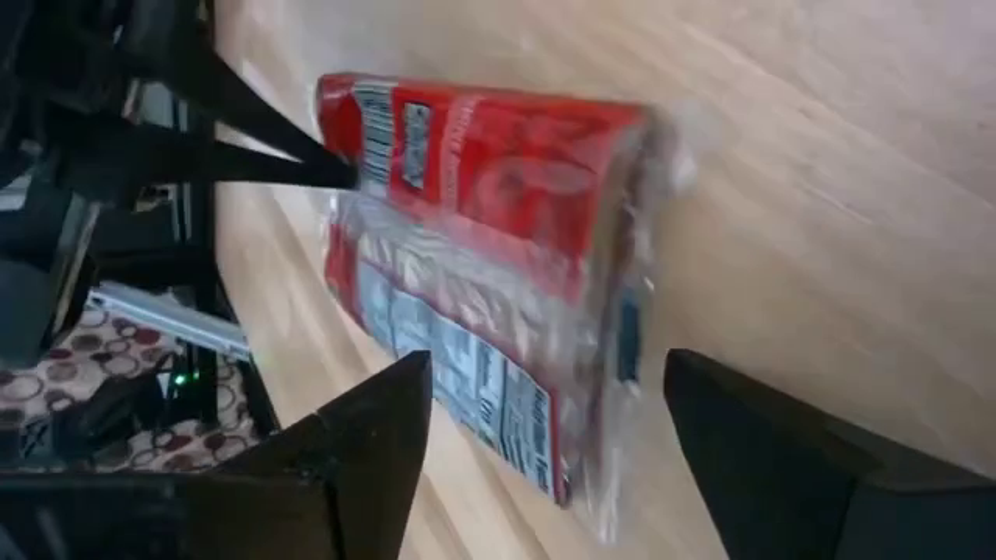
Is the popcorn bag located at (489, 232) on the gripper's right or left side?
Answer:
Left
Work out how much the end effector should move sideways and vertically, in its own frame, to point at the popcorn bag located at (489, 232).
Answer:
Left 1.3 centimeters, up 2.1 centimeters
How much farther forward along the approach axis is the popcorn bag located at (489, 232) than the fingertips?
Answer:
~3.5 centimeters
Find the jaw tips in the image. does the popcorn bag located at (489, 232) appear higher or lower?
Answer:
Higher
